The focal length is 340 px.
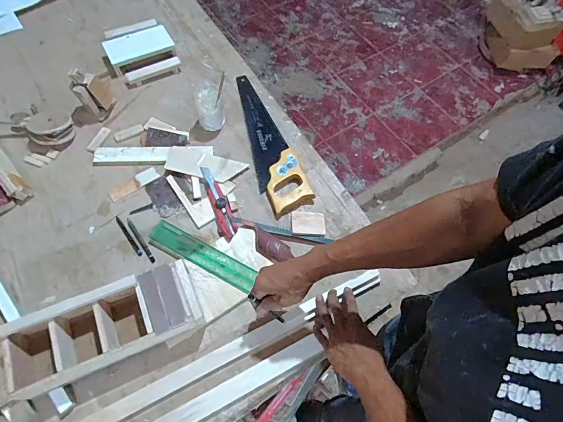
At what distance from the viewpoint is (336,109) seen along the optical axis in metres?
1.66

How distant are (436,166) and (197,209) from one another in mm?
1321

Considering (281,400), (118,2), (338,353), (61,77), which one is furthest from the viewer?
(118,2)

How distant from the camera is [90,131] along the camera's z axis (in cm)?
79.9

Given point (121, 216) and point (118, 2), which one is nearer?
point (121, 216)

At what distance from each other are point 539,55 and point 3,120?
2.20 metres

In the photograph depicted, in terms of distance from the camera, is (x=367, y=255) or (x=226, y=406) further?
(x=226, y=406)

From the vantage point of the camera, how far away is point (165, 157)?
0.77 meters

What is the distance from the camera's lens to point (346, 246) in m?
0.47

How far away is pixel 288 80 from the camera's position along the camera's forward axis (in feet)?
5.72

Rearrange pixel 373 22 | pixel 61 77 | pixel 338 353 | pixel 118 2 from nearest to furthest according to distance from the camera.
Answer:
pixel 338 353, pixel 61 77, pixel 118 2, pixel 373 22

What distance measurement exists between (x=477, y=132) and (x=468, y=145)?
8.0cm

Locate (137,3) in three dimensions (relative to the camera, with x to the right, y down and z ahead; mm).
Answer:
(-448, -645, 1049)

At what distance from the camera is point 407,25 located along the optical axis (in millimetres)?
1901

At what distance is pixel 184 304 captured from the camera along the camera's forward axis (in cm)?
56.3

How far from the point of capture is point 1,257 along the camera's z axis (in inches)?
25.75

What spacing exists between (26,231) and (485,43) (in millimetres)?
2116

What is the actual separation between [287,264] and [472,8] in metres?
2.21

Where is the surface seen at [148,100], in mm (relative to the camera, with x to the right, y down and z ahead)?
(-334, -278, 849)

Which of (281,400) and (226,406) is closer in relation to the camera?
(226,406)

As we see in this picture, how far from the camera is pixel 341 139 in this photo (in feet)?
5.13

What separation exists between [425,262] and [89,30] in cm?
109.4

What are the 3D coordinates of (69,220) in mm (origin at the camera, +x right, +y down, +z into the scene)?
(-444, 19, 705)
